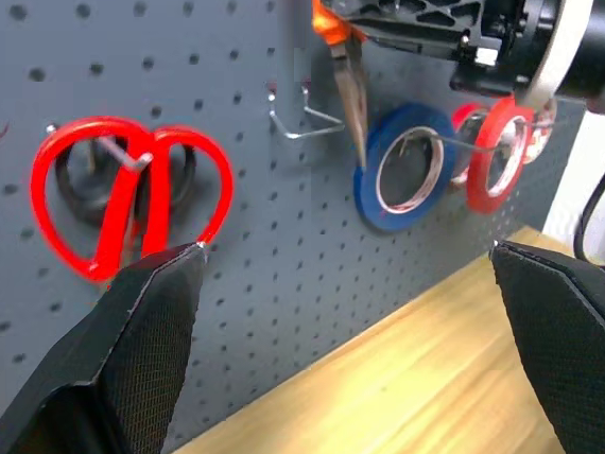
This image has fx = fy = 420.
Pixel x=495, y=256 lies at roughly 10.5 centimeters from the camera.
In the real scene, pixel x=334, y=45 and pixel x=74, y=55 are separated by 13.0 centimeters, point to point.
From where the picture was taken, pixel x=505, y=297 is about 9.9 centimeters away.
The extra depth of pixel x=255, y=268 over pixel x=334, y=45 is 9.0 centimeters.
